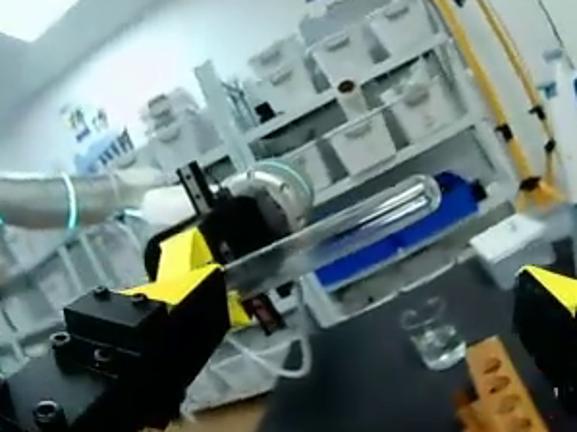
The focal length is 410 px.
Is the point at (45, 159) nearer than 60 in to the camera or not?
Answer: No
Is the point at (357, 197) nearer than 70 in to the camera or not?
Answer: No
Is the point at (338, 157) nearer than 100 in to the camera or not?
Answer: Yes
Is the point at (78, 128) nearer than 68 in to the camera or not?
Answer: No
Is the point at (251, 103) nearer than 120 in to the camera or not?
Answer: Yes
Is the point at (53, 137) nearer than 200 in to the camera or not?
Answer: Yes
